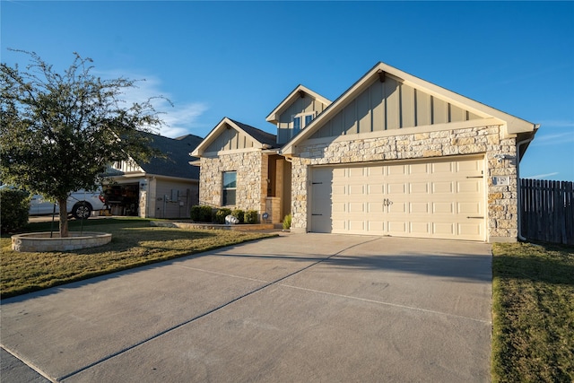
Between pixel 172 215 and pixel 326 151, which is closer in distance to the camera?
pixel 326 151

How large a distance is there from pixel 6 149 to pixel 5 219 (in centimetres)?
438

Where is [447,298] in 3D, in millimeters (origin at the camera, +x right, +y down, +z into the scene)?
(1970, 1313, 4125)

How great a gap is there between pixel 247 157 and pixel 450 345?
1267cm

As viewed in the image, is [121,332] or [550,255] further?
[550,255]

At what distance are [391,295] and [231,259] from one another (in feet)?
11.0

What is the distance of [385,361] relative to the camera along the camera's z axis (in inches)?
107

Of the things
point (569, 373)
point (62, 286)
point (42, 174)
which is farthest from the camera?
point (42, 174)

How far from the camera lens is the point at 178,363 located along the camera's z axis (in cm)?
275

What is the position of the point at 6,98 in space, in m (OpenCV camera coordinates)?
(-6.15, -2.05, 7.36)

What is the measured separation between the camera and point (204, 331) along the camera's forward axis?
11.0 ft

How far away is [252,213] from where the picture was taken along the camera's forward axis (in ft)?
46.0

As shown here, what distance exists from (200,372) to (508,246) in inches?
298

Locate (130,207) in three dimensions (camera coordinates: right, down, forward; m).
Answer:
(-10.03, 1.03, 21.48)

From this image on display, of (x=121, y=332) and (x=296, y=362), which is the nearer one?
(x=296, y=362)

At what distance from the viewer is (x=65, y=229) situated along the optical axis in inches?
318

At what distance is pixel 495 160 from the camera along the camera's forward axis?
8.28 meters

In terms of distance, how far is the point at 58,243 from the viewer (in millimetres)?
7242

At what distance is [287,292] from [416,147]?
6536mm

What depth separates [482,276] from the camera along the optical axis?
5.01 metres

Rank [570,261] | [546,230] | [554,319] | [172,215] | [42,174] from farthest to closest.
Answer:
[172,215] → [546,230] → [42,174] → [570,261] → [554,319]

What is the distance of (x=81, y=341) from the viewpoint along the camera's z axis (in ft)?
10.5

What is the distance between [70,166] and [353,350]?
7.79 meters
